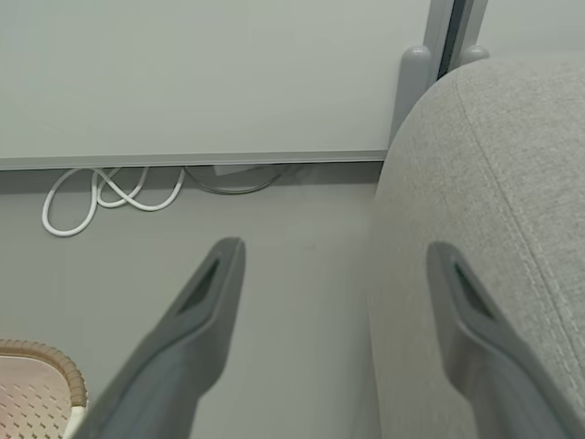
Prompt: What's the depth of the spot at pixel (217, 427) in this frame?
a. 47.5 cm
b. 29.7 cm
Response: a

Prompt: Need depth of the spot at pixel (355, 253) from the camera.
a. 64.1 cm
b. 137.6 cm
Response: a

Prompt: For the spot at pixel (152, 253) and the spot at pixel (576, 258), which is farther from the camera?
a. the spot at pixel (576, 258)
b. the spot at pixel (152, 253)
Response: b

